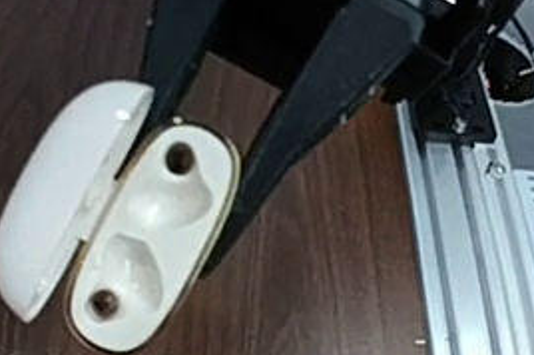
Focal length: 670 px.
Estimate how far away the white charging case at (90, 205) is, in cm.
13.5
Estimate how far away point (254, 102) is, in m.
0.504
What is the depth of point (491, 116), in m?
0.525
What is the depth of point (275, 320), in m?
0.385
